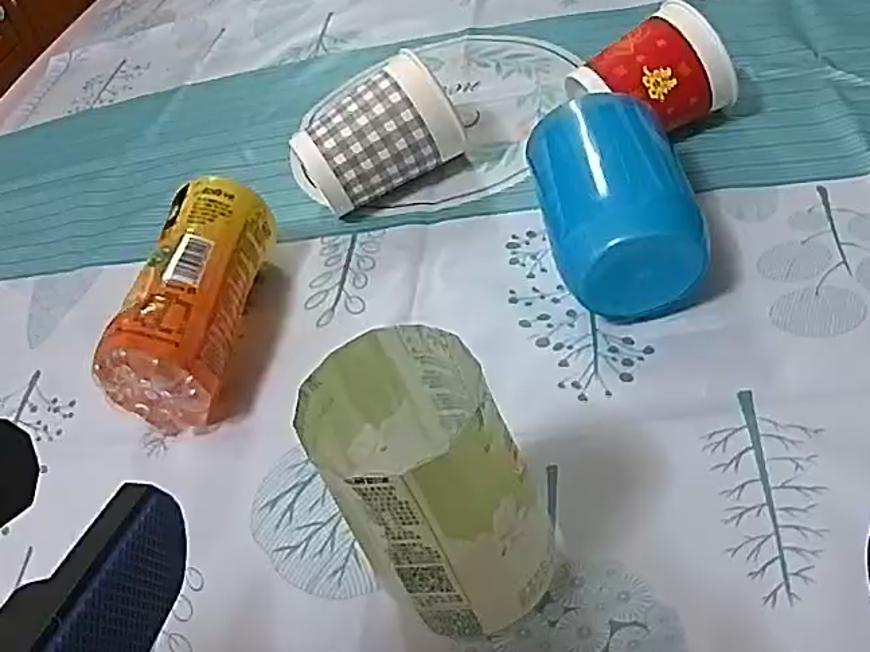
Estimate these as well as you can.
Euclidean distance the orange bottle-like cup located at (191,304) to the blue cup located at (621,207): 0.209 meters
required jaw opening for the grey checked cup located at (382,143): 0.091 meters
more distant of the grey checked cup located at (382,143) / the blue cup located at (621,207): the grey checked cup
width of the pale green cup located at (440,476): 0.057 meters
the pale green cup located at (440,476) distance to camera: 0.224 meters
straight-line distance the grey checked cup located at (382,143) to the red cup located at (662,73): 0.161 meters
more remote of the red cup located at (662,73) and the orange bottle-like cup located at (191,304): the red cup
